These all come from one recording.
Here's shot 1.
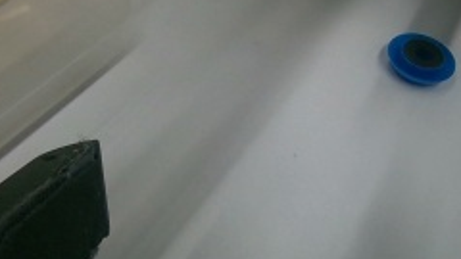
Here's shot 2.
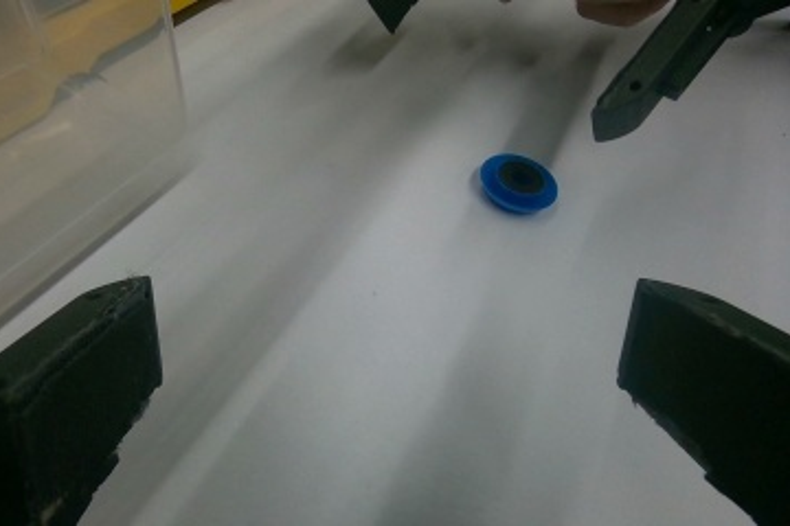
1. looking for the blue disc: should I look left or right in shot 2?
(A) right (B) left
(A)
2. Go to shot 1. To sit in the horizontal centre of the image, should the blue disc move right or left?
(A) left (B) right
(A)
